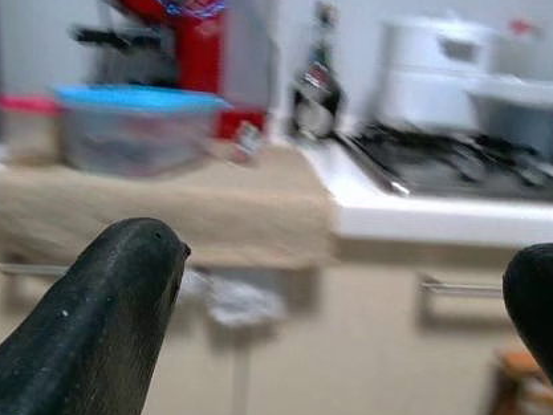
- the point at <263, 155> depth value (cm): 73
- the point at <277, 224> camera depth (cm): 53
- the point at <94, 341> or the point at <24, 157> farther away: point at <24, 157>
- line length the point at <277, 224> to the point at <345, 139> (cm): 42
